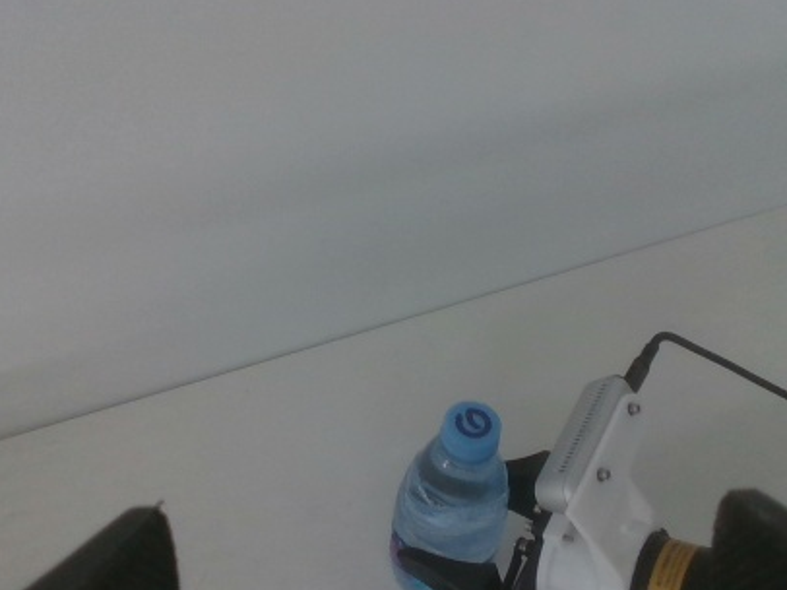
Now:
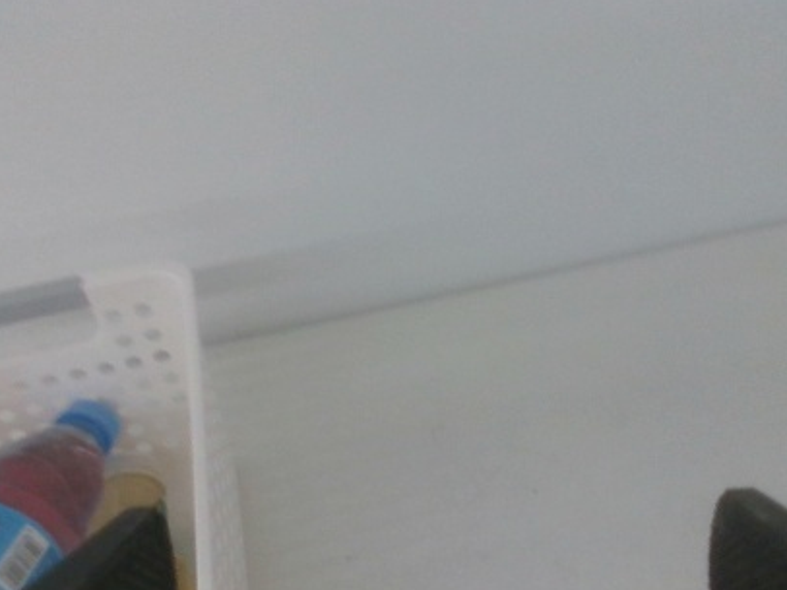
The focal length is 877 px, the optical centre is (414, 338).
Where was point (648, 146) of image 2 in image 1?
[327, 274]
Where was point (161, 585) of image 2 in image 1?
on the gripper
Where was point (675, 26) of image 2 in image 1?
[337, 187]
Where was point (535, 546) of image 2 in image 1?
out of view
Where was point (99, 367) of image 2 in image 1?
out of view
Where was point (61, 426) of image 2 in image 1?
out of view
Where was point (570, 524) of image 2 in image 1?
out of view
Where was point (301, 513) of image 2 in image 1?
out of view
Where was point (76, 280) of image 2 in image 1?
out of view
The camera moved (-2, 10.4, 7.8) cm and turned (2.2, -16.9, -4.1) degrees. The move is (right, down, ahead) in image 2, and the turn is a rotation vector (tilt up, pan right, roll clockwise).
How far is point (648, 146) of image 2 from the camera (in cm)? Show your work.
Same point in image 1: (327, 274)
Lens distortion: small
With the camera's turn undone = (327, 274) rotated by (-2.2, 16.9, 4.1) degrees = (592, 311)
Parallax in y = 311 - 146 = 165 px
Pixels from centre = 311 - 338 = -27 px
Depth = (focal length · move down - pixels from centre · move ahead) / parallax = (877 · 10.4 - (-27) · 7.8) / 165 = (9120.8 - (-210.6)) / 165 = 9331.4 / 165 = 56.6 cm
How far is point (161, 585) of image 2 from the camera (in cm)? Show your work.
Same point in image 1: it moves with the camera, so can't triangulate
Estimated depth ≈ 11.1 cm
